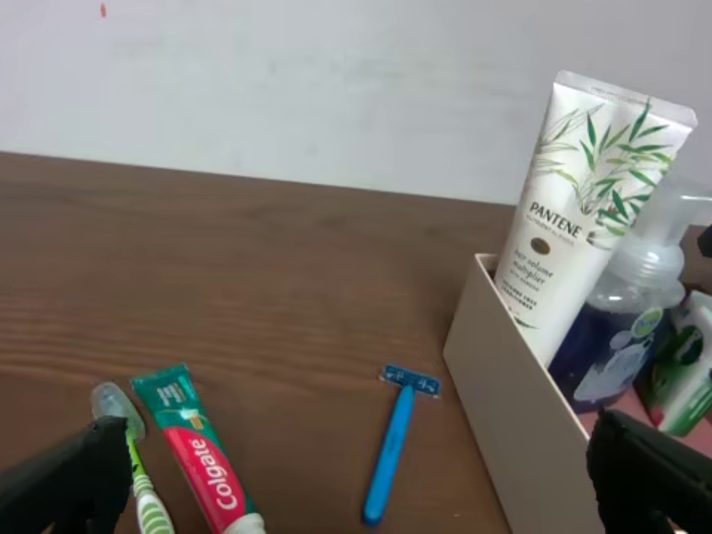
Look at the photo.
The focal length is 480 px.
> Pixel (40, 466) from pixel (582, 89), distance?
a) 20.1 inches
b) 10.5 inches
b)
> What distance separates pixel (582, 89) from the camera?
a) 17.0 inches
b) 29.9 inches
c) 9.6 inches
c)
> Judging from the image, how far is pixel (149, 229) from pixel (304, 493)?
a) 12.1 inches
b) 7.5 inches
a)
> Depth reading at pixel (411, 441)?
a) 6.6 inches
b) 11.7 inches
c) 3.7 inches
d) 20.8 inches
b)
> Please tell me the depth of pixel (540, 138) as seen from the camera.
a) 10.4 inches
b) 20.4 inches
a)
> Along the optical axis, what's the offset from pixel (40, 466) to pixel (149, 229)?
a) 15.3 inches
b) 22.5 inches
a)
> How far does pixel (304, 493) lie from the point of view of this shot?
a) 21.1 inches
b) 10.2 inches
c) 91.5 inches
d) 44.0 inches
b)
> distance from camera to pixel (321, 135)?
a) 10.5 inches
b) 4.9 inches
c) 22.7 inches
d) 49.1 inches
c)
